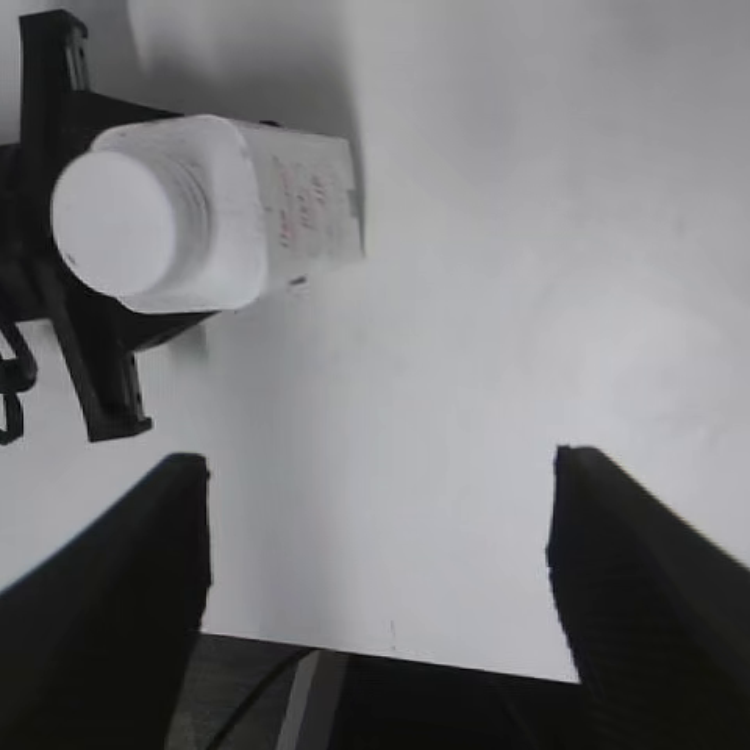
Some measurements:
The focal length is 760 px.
Q1. the cap how wide
A1. 1.6 inches

Q2. depth from camera for the cap
A2. 8.1 inches

